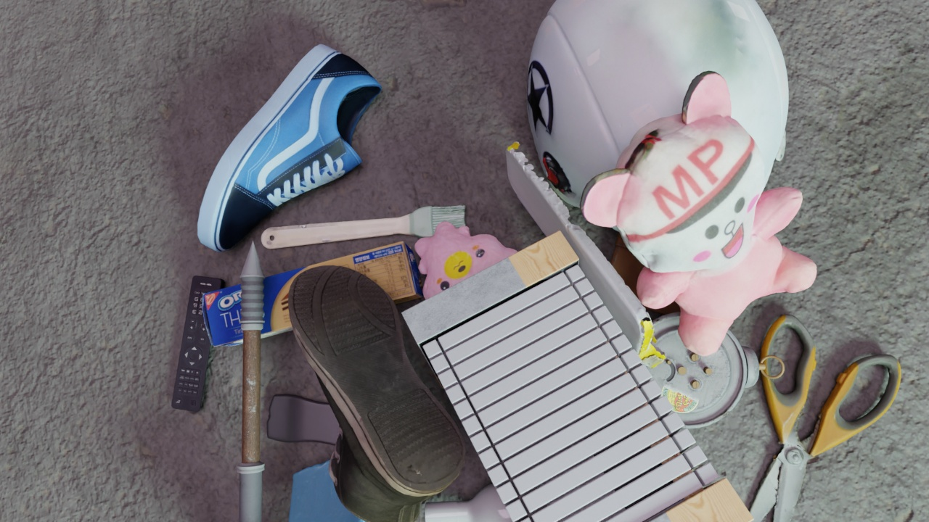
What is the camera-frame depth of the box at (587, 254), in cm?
57.7
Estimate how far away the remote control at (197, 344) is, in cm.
68.3
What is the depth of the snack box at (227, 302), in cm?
65.7
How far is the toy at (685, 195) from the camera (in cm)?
51.7
